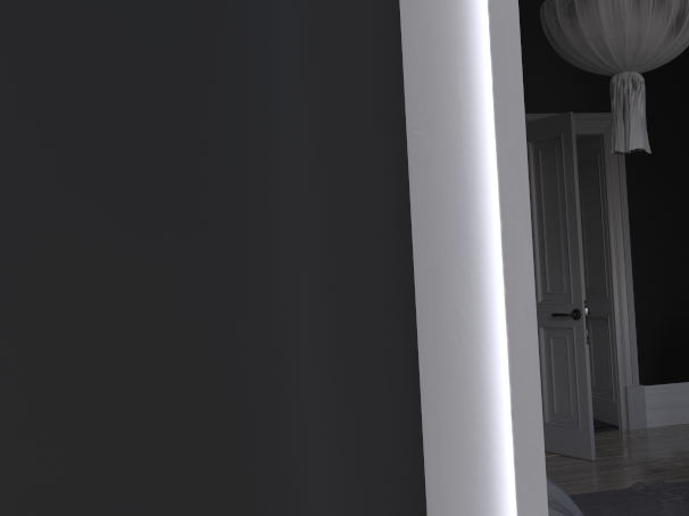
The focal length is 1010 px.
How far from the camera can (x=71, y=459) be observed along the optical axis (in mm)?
1080

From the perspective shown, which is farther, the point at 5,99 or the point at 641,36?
the point at 641,36

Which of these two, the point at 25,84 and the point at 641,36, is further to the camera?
the point at 641,36

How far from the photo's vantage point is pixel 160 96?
111 cm

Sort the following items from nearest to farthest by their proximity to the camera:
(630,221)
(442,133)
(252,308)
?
1. (442,133)
2. (252,308)
3. (630,221)

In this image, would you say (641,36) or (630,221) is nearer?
(641,36)

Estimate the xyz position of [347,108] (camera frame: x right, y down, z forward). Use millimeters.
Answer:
(3, -172, 1157)

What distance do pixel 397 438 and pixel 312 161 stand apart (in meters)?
0.33

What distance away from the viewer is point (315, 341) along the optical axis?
3.75 feet

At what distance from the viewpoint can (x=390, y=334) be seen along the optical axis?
116 centimetres

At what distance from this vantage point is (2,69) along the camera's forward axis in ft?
3.52

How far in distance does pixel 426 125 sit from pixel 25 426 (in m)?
0.53

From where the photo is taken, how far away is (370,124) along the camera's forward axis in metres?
1.16

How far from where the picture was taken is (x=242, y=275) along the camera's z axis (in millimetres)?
1125

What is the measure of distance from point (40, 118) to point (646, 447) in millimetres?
6768

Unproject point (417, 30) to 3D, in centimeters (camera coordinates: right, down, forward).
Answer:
(8, -25, 111)

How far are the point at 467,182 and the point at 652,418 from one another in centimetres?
751

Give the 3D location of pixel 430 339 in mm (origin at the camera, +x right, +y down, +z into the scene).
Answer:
(96, 90, 1123)

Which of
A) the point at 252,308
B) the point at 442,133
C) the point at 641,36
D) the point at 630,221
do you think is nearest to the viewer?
the point at 442,133

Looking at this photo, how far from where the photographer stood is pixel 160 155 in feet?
3.64

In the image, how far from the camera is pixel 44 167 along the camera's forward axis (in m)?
1.08

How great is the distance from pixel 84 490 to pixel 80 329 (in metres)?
0.17

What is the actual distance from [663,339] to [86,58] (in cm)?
760
